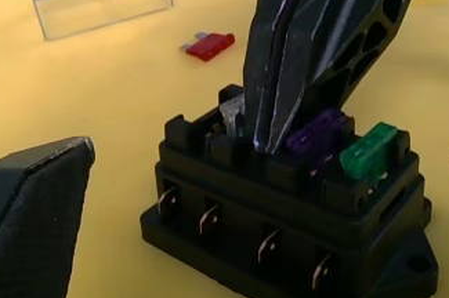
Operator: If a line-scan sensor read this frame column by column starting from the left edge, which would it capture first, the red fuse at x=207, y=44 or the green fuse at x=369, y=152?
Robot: The red fuse.
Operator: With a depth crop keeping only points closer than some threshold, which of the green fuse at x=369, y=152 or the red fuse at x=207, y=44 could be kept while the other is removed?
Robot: The green fuse.
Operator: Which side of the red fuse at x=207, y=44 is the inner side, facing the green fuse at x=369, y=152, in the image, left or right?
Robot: Right.
